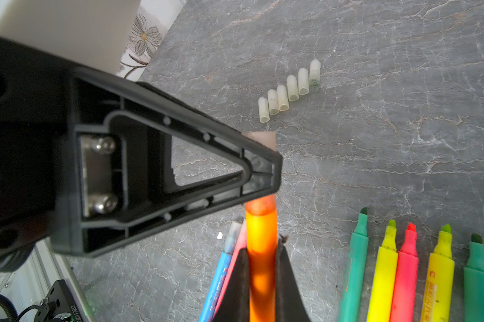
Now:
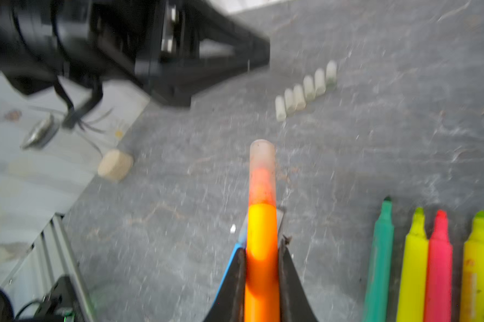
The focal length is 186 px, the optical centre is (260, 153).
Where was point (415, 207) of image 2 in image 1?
[389, 219]
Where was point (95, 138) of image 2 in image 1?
hidden
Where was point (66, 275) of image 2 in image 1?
[62, 280]
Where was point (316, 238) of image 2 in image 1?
[297, 246]
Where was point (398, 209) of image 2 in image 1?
[373, 220]
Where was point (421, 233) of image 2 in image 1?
[392, 245]
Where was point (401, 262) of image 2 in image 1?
[373, 270]
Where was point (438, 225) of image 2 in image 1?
[408, 238]
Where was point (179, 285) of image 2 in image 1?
[171, 290]
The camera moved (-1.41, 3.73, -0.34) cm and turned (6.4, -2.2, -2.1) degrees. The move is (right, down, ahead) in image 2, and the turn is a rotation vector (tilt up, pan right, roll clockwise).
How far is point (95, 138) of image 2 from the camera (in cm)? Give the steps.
Match in image 1: hidden, so can't triangulate
Depth ≈ 48.5 cm
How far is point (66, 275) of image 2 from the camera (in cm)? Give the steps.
Match in image 1: (62, 280)
Lens distortion: small, but non-square pixels can throw off triangulation
Depth ≈ 33.6 cm
